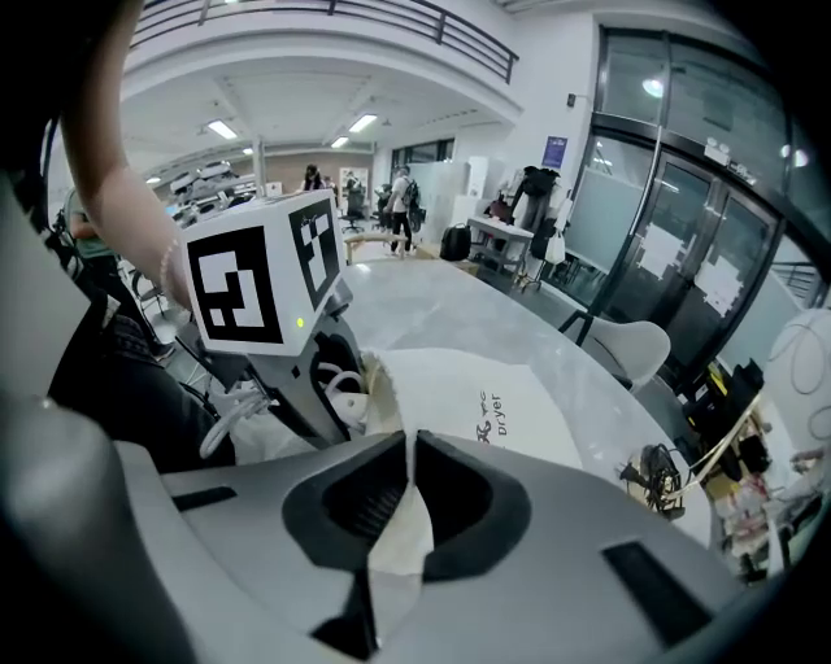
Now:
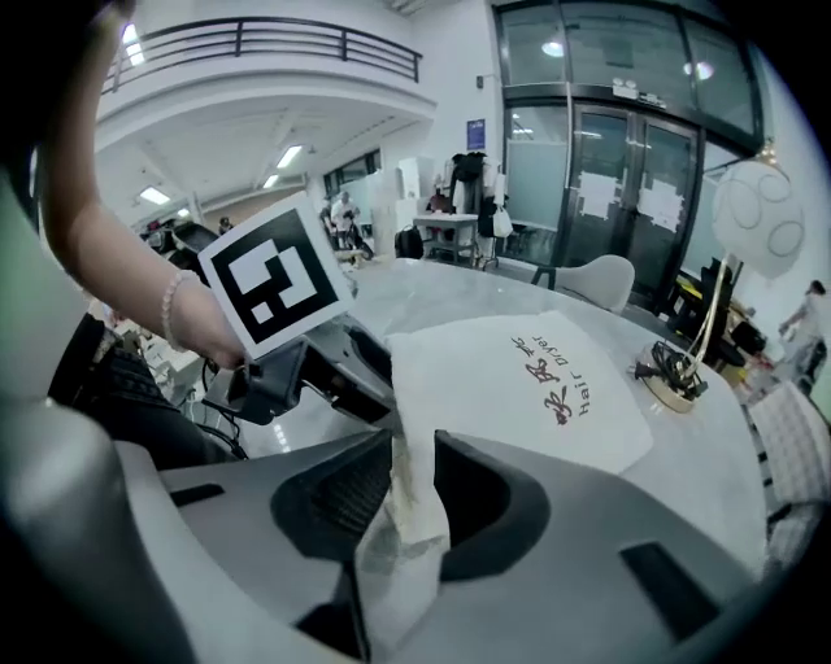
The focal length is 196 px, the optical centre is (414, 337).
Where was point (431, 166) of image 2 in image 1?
[501, 171]
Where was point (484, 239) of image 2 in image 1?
[534, 259]
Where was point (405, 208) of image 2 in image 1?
[464, 205]
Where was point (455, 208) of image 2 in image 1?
[513, 219]
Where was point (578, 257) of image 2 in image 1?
[620, 308]
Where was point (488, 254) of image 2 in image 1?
[533, 276]
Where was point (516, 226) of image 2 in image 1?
[569, 256]
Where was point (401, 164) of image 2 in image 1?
[472, 160]
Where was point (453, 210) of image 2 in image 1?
[511, 221]
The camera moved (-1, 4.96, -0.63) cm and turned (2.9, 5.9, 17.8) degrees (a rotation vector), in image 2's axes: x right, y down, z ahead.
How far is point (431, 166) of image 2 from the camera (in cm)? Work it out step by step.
Same point in image 1: (501, 171)
Lens distortion: too large to triangulate
Depth by eye: about 252.8 cm
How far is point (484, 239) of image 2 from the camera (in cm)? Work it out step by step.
Same point in image 1: (534, 259)
Lens distortion: too large to triangulate
Depth by eye: about 251.3 cm
